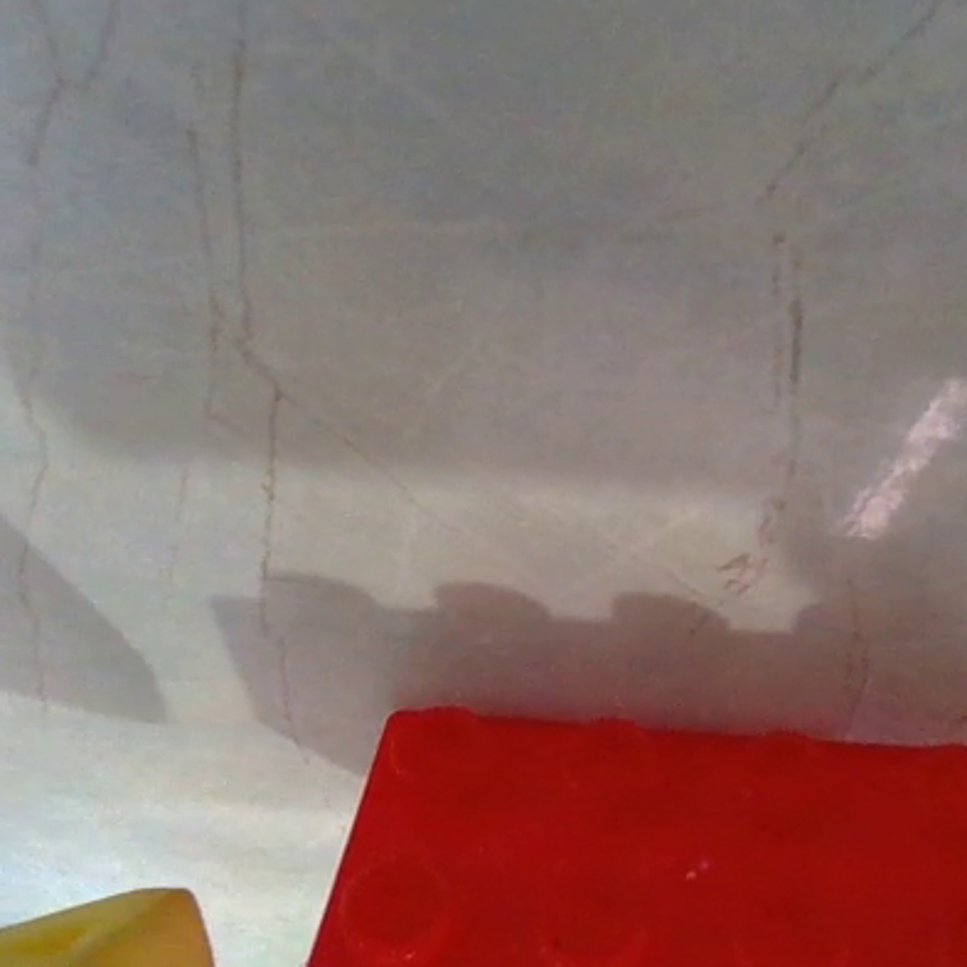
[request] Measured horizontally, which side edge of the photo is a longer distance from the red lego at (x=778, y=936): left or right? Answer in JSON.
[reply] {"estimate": "left"}
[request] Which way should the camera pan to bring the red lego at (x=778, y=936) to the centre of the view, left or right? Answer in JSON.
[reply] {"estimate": "right"}
